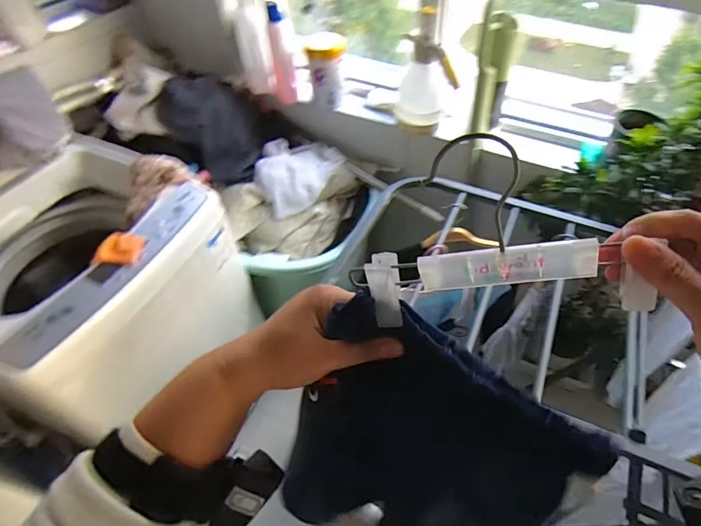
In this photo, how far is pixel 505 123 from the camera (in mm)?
1241

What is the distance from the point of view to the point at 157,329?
94.6 cm

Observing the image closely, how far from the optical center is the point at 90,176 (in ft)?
3.70

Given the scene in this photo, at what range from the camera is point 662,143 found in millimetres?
806

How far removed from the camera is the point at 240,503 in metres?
0.32

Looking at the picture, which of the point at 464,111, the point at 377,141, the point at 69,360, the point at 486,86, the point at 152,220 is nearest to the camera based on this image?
the point at 69,360

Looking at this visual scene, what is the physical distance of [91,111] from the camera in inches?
51.63

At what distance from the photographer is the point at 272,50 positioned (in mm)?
1354

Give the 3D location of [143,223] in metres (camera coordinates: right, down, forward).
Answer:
(-0.421, -0.085, 0.937)

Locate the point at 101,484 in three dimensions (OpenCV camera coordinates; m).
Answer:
(-0.156, 0.140, 0.296)

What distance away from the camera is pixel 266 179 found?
1.29 metres

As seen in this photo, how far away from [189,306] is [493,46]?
37.42 inches

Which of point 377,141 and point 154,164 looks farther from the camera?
point 377,141

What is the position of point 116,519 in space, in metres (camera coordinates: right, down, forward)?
(-0.142, 0.157, 0.287)

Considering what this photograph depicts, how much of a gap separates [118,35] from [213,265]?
92.4 cm

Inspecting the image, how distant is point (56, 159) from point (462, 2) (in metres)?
1.08

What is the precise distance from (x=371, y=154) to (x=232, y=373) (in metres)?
1.19

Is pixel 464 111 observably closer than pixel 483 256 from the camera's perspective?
No

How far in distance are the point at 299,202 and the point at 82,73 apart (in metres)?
0.73

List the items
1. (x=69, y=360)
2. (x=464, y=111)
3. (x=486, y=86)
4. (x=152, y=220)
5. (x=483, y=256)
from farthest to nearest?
1. (x=464, y=111)
2. (x=486, y=86)
3. (x=152, y=220)
4. (x=69, y=360)
5. (x=483, y=256)

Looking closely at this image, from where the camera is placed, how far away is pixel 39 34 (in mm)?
1232

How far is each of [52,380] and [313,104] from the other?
1.03 metres
